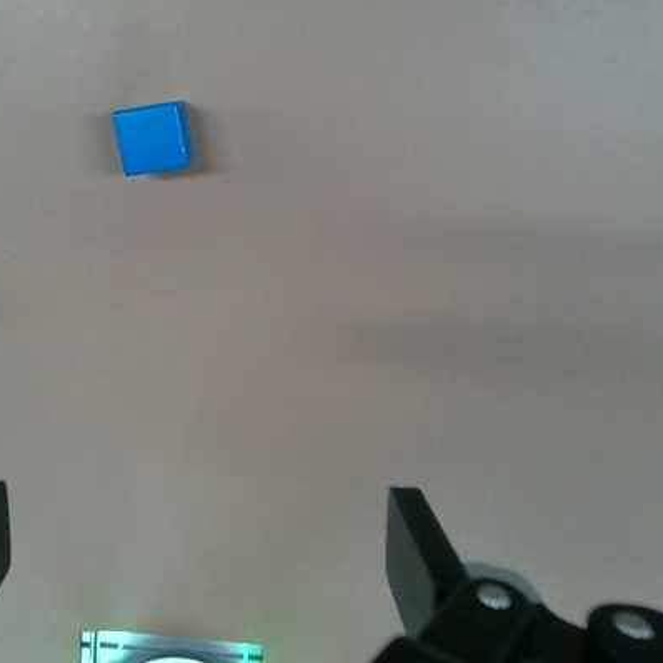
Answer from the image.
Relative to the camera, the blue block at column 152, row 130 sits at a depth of 482 mm.
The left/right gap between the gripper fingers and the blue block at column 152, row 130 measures 57 mm left.
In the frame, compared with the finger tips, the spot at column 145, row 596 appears lower.
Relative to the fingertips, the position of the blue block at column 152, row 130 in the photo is higher.
